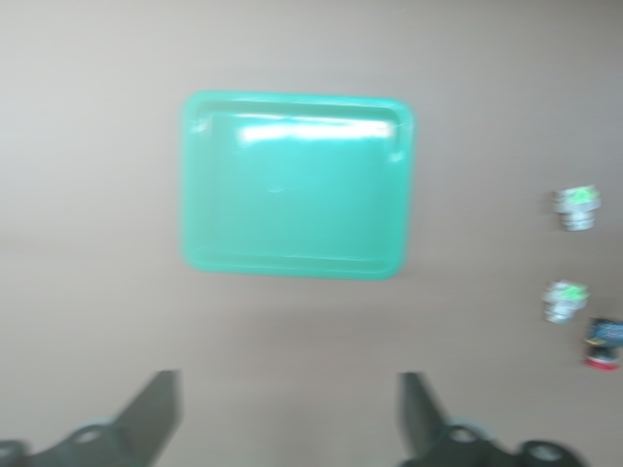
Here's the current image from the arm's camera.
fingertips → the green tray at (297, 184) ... 43.8 cm
